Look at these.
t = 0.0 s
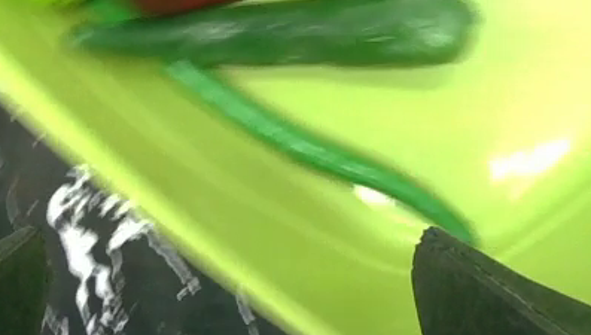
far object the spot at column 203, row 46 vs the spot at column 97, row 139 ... the spot at column 203, row 46
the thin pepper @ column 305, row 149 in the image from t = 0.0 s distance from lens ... 28.5 cm
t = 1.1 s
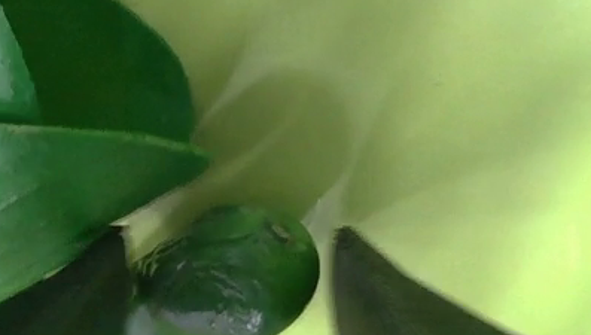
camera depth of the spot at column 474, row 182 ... 14.4 cm
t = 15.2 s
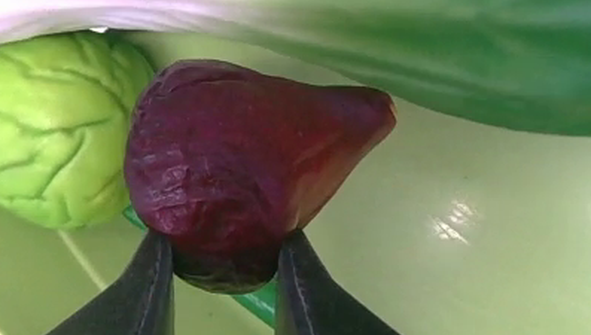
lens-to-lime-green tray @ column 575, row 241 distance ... 20.8 cm
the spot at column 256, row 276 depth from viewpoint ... 13.4 cm
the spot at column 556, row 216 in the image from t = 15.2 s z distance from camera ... 20.8 cm
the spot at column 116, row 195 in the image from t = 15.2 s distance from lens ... 20.3 cm
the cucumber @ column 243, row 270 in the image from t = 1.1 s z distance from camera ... 12.7 cm
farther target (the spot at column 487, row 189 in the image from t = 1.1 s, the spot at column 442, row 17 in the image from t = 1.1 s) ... the spot at column 487, row 189 in the image from t = 1.1 s
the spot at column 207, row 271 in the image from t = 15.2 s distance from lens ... 13.1 cm
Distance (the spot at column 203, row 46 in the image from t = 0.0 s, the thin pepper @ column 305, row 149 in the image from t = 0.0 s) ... 6.3 cm
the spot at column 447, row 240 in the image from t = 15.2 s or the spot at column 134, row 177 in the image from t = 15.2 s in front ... the spot at column 134, row 177 in the image from t = 15.2 s
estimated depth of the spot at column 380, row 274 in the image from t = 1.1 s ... 11.4 cm
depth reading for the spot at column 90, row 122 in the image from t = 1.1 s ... 10.3 cm
